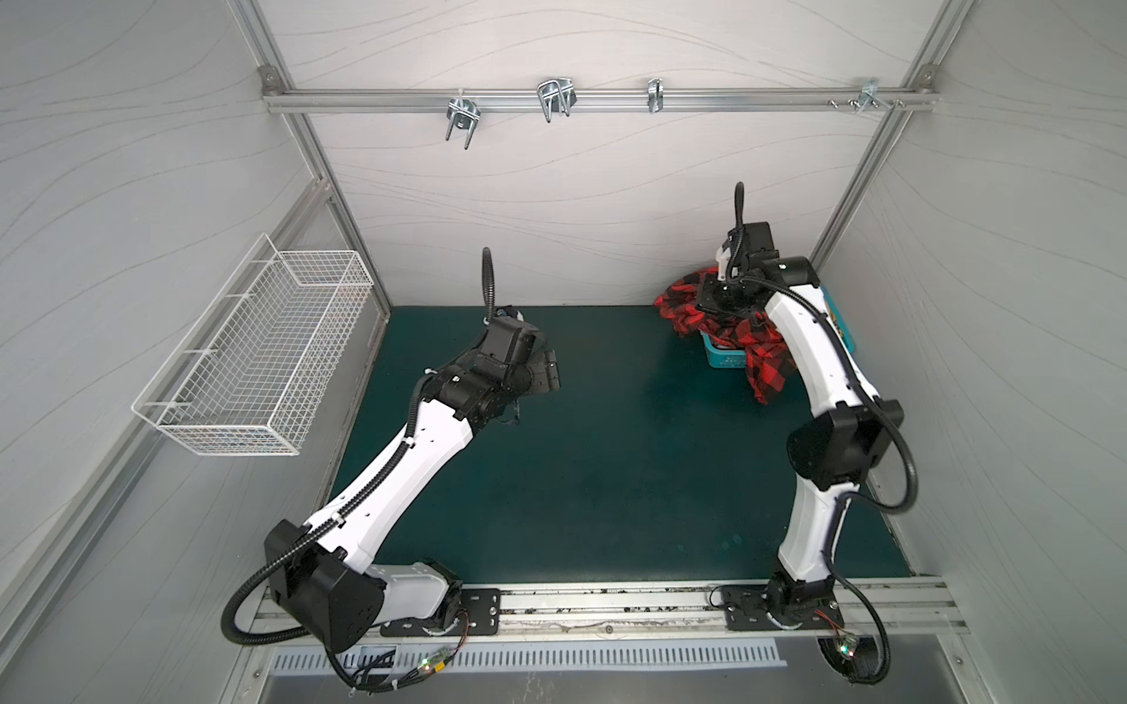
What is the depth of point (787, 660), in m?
0.712
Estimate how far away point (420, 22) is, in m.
0.755
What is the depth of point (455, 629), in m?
0.729
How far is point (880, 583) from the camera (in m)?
0.797
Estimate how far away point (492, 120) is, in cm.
86.9
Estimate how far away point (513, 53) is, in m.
0.787
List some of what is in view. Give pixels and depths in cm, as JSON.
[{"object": "white wire basket", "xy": [235, 377], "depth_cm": 67.4}, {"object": "metal clip hook", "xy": [655, 100], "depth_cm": 80.6}, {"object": "metal bracket hook", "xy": [871, 94], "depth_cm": 78.7}, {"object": "aluminium horizontal rail", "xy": [276, 98], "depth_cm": 78.8}, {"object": "aluminium base rail", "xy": [533, 615], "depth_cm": 76.1}, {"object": "aluminium corner frame post", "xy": [272, 77], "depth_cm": 78.5}]
